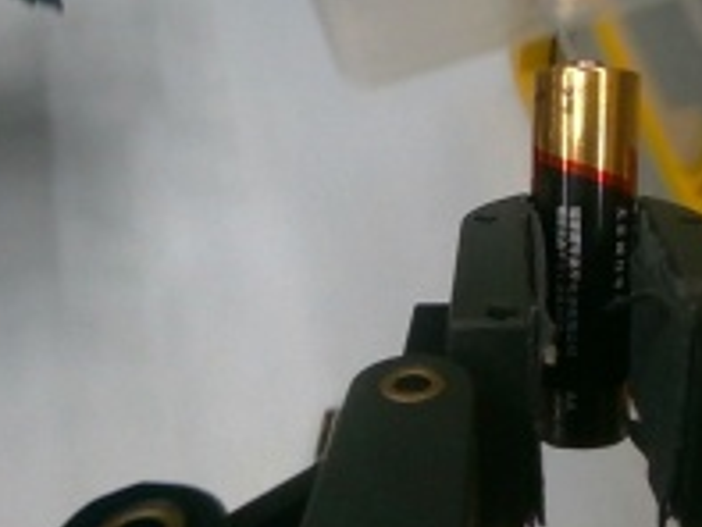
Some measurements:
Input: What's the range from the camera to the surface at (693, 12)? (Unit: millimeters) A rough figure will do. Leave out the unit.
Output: 162
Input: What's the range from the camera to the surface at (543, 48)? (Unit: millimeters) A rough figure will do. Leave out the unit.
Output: 340
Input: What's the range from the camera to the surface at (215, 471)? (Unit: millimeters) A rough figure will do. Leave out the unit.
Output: 338
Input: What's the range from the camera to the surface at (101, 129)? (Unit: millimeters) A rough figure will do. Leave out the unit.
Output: 407
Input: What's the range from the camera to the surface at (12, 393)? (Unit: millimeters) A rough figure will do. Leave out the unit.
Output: 363
